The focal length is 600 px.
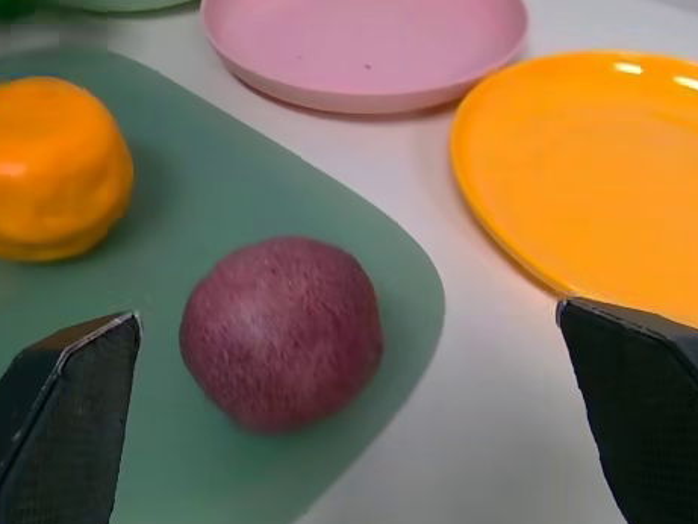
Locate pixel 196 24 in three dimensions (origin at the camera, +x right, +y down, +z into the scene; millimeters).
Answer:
(-102, -158, 395)

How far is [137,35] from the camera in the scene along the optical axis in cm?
38.4

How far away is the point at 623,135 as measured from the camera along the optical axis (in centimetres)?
33.2

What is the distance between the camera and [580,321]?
0.097m

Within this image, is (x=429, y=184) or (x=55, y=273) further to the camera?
(x=429, y=184)

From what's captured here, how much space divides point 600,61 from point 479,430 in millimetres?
247

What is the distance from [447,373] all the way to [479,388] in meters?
0.012

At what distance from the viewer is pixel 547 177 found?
0.994ft

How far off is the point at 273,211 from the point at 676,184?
19.8 centimetres

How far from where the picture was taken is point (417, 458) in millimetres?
199

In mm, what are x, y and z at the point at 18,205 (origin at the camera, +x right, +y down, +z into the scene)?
(-115, -20, 199)

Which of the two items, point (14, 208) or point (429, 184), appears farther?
point (429, 184)

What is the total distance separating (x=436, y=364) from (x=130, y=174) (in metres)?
0.143

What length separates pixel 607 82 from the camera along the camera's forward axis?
356 mm

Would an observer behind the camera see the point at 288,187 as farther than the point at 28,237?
Yes

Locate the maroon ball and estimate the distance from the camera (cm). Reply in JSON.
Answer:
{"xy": [282, 330], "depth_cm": 16.6}

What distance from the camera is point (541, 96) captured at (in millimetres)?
346

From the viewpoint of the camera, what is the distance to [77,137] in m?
0.216
